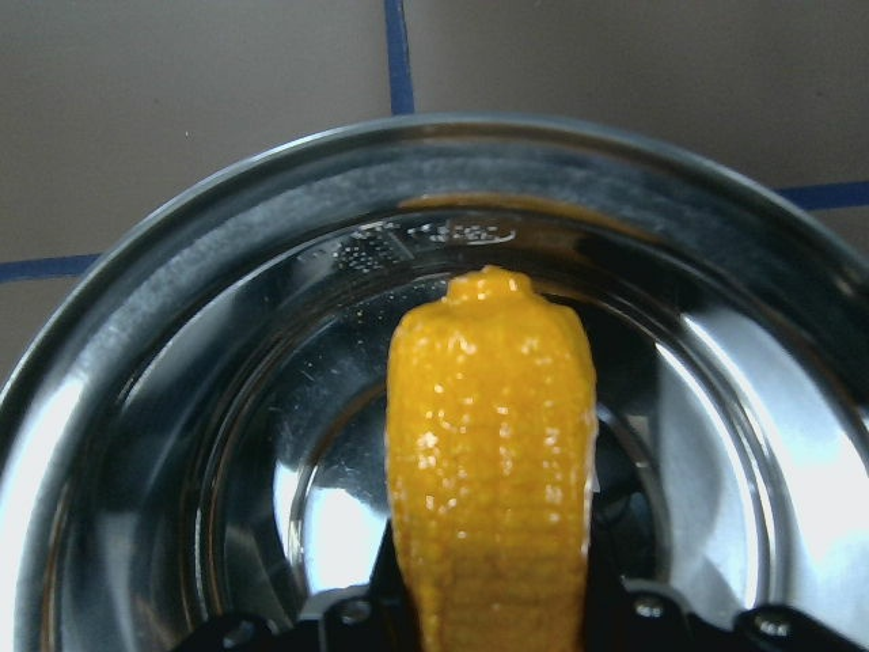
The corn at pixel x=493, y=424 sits 6 cm from the gripper's fingertips.
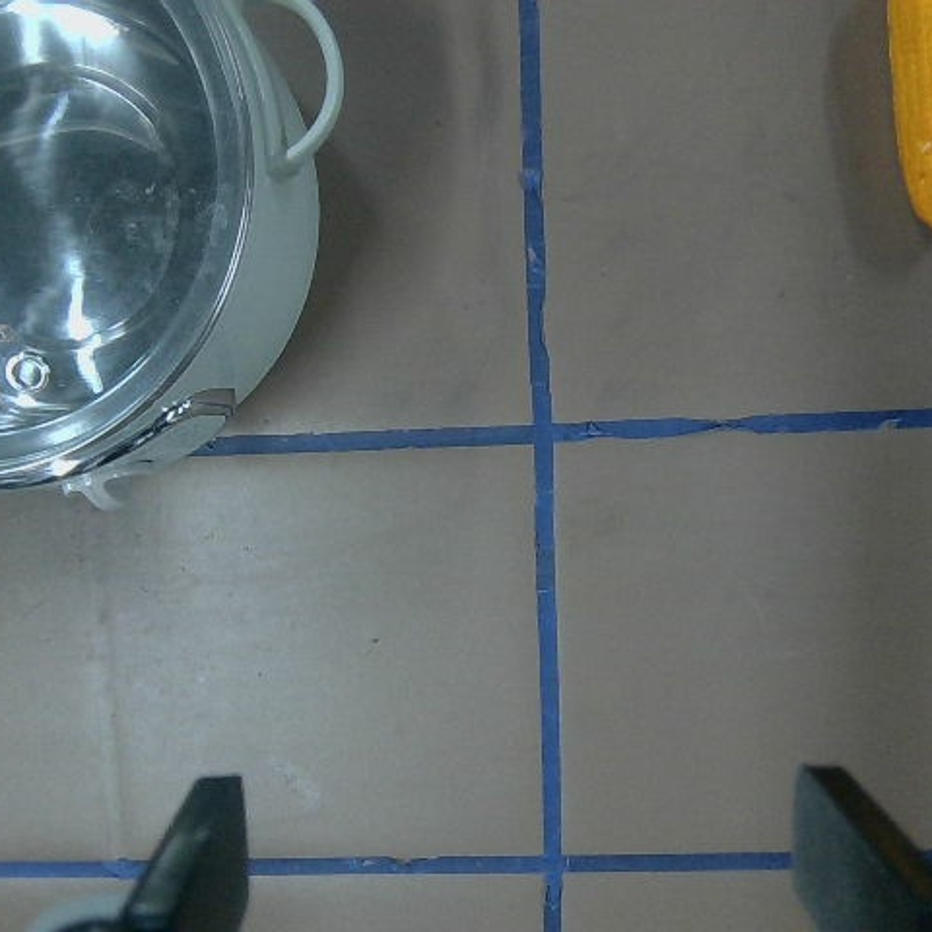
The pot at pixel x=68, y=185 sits 31 cm from the gripper's fingertips.
